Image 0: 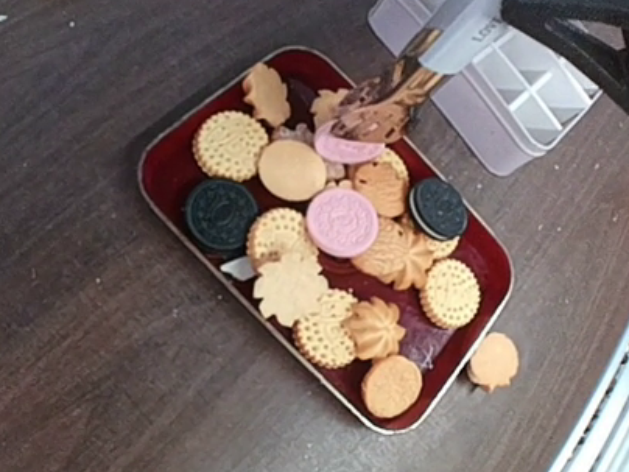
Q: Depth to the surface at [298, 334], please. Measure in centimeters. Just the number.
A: 30.8
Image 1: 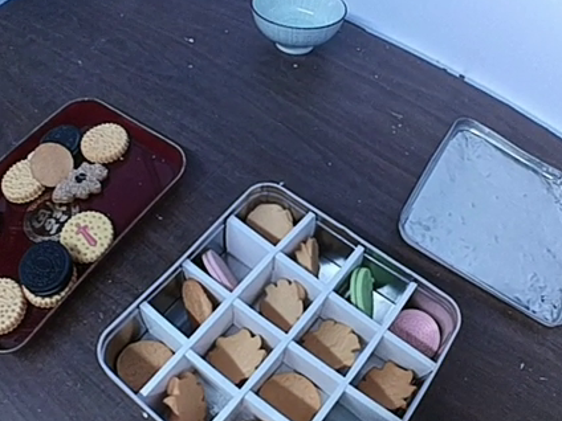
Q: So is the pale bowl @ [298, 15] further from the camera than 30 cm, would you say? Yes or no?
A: yes
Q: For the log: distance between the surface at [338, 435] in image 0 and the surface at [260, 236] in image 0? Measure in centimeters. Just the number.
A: 13.3
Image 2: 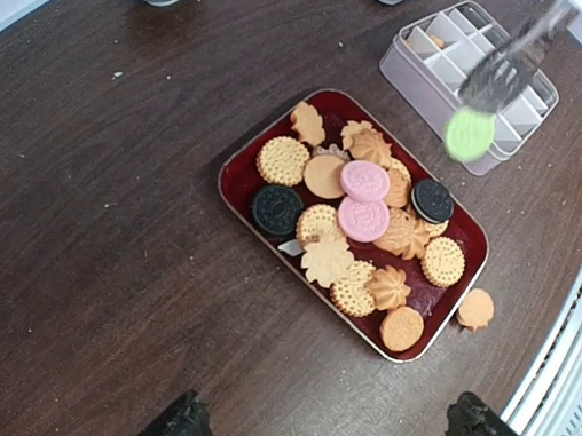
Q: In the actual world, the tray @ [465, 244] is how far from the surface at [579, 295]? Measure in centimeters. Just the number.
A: 19.7
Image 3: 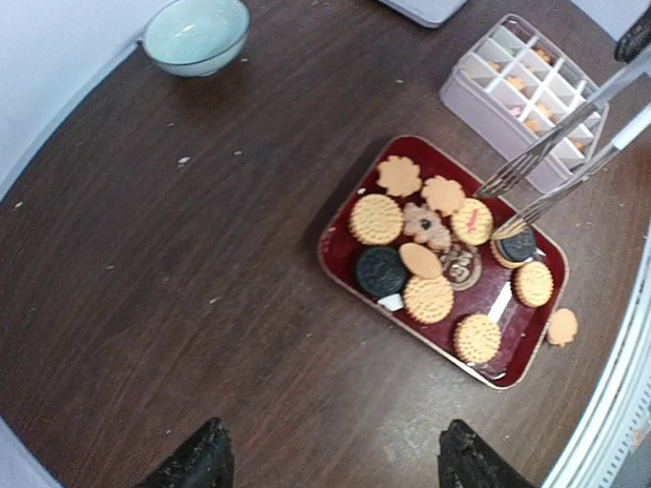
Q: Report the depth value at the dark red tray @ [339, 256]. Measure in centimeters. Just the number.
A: 31.8
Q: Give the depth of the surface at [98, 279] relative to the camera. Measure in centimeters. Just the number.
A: 29.5
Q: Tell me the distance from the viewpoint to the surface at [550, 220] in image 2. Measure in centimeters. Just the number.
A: 40.6
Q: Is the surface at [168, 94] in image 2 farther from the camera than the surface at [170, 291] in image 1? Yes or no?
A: yes
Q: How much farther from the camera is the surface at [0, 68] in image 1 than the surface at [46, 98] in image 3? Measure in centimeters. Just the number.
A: 18.1
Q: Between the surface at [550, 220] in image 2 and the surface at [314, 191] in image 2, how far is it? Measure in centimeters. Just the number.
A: 31.1
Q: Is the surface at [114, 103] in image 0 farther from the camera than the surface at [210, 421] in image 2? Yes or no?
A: yes
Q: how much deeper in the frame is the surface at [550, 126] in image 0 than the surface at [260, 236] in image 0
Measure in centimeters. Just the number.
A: 7.7
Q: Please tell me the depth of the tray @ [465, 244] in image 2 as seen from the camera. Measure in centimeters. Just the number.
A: 36.3
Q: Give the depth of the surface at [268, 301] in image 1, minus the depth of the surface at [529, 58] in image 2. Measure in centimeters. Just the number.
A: 10.9
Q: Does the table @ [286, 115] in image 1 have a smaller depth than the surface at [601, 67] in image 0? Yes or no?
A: no
